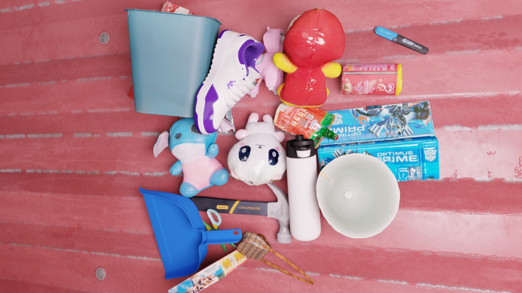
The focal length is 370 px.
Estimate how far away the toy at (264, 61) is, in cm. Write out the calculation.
Opposite edges: (268, 26), (253, 97)
Physical size ≈ 17.3 cm
Size in pixels = √((268 - 253)² + (97 - 26)²) = 73 px
Distance = focal length × physical size / size in pixels = 370 × 17.3 / 73 = 87.7 cm
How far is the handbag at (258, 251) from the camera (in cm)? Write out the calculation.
Opposite edges: (236, 246), (312, 280)
Physical size ≈ 19.2 cm
Size in pixels = √((312 - 236)² + (280 - 246)²) = 83 px
Distance = focal length × physical size / size in pixels = 370 × 19.2 / 83 = 85.6 cm
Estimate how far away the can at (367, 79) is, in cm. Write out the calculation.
Opposite edges: (341, 79), (402, 79)
Physical size ≈ 13.2 cm
Size in pixels = 402 - 341 = 61 px
Distance = focal length × physical size / size in pixels = 370 × 13.2 / 61 = 80.1 cm
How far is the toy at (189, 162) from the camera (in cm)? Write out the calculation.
Opposite edges: (176, 120), (221, 185)
Physical size ≈ 19.2 cm
Size in pixels = √((221 - 176)² + (185 - 120)²) = 79 px
Distance = focal length × physical size / size in pixels = 370 × 19.2 / 79 = 89.9 cm
